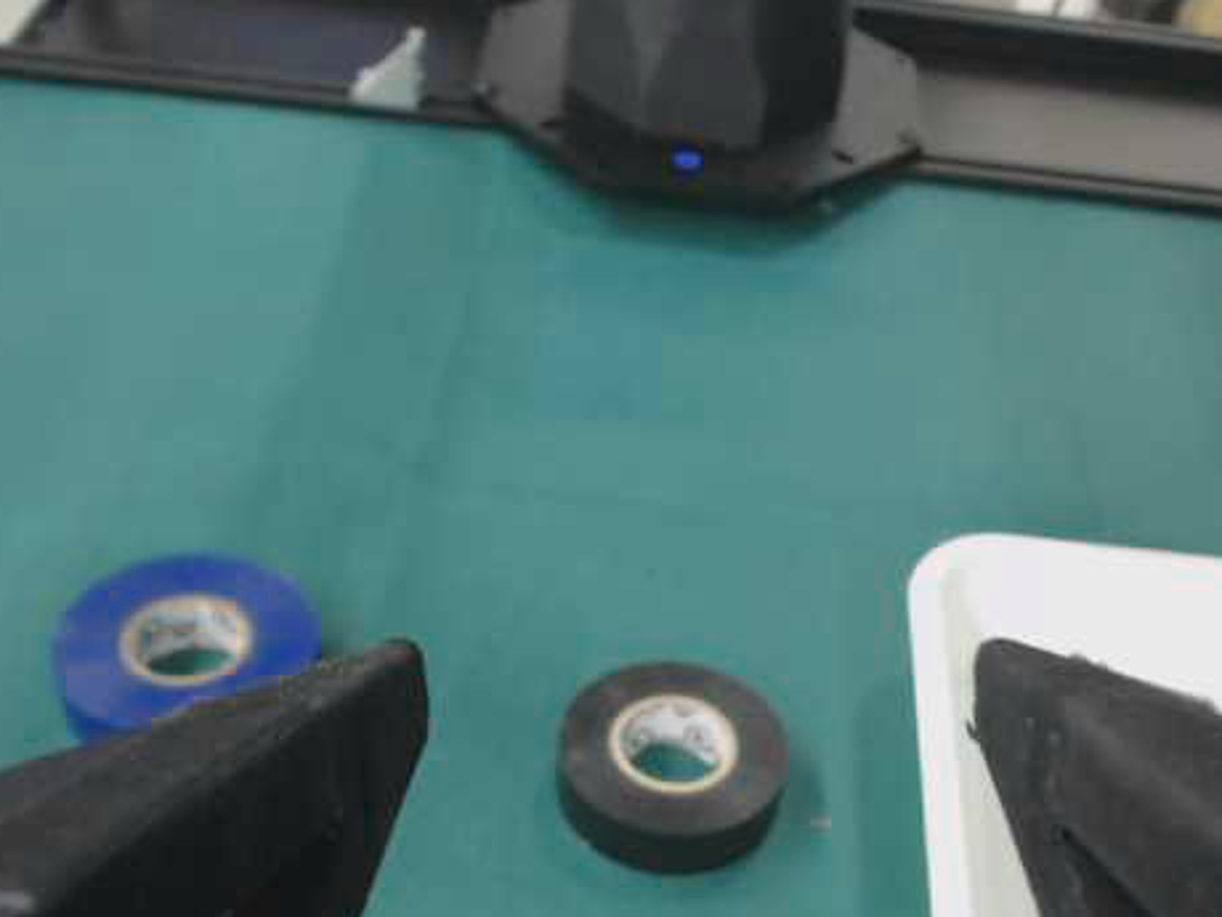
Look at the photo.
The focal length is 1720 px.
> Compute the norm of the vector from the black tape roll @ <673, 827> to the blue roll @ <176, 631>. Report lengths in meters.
0.163 m
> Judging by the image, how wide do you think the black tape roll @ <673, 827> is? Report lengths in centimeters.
6.3 cm
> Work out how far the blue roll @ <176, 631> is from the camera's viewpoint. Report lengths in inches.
19.8 in
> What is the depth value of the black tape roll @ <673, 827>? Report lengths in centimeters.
45.8 cm
